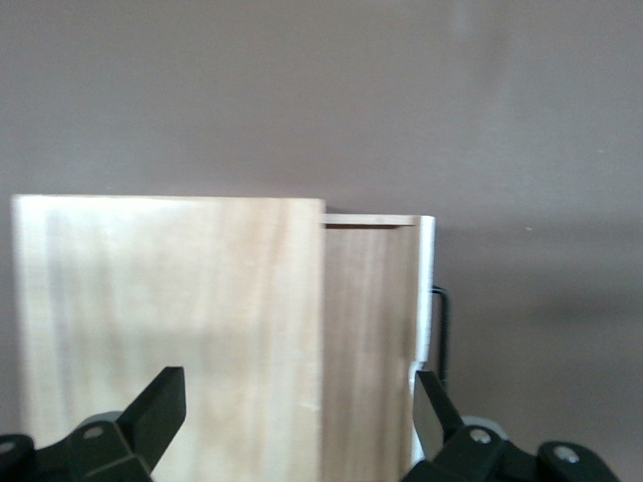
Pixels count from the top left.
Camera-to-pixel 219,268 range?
about 336 millimeters
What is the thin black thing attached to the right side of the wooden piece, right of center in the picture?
A black handle
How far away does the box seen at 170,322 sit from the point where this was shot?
about 337 millimeters
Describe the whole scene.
A pale wooden box sits on a plain gray surface, with its drawer pulled partway out to the right. The drawer has a black handle on its front. Two black gripper fingers reach in from the bottom left and bottom right corners.
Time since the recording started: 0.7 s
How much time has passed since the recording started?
0.7 seconds
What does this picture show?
A light wooden box with a partly open drawer sits on a gray surface, with black gripper fingers in the lower corners.
